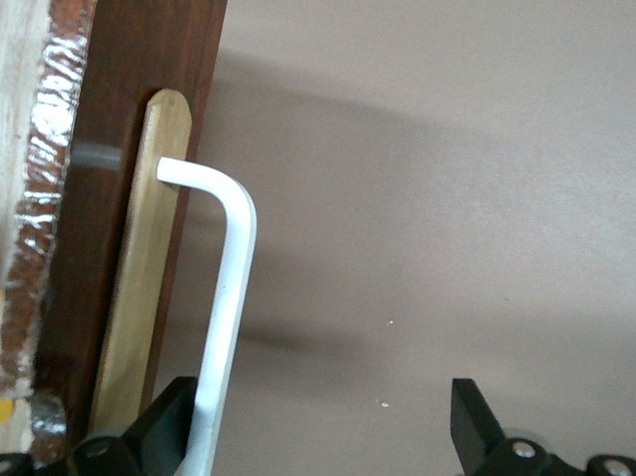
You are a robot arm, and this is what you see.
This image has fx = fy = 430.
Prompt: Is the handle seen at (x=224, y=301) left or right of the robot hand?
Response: left

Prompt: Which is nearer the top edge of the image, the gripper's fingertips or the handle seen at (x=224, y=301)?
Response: the handle seen at (x=224, y=301)

